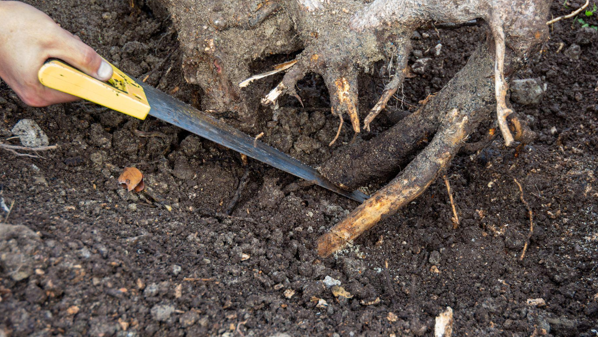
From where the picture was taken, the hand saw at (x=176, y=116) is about 60.9 cm away.
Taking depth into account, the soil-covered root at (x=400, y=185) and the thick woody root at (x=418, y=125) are 8.5 cm apart.
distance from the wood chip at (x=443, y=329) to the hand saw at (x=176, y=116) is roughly 38.1 cm
